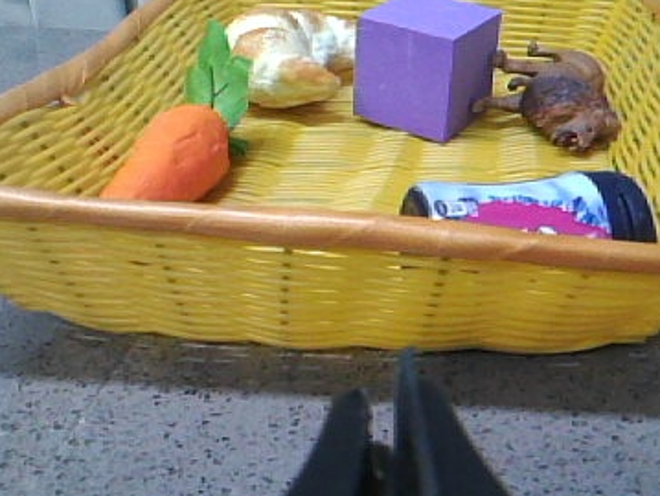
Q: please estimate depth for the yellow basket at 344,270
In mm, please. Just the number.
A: 260
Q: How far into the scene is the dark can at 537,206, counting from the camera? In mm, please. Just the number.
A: 292
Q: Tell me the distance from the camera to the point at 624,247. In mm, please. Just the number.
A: 243
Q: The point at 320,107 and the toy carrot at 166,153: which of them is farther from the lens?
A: point at 320,107
